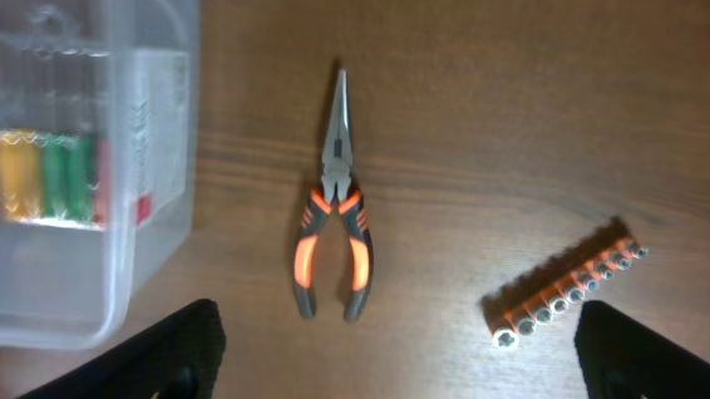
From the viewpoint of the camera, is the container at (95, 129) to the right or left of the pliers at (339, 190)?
Left
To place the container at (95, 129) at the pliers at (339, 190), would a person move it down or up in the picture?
Down
